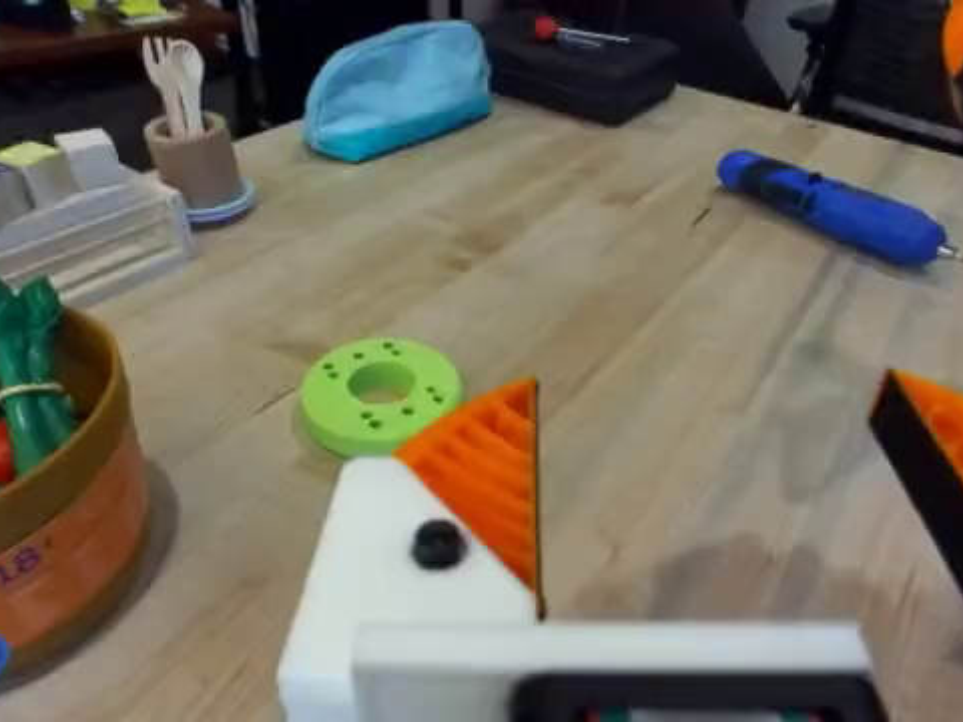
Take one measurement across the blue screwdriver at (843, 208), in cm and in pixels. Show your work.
True size ≈ 4.1 cm
Edges: (832, 237), (852, 189)
Size in the image = √((852 - 832)² + (237 - 189)²) = 52 px
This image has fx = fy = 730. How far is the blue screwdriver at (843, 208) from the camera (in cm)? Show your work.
Distance from the camera = focal length × true size / size in the image = 730 × 4.1 / 52 = 57.6 cm
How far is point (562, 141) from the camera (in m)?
0.76
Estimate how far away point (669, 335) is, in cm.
49.9
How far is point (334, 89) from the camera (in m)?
0.65
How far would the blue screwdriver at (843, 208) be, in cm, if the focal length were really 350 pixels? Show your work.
Distance from the camera = focal length × true size / size in the image = 350 × 4.1 / 52 = 27.6 cm
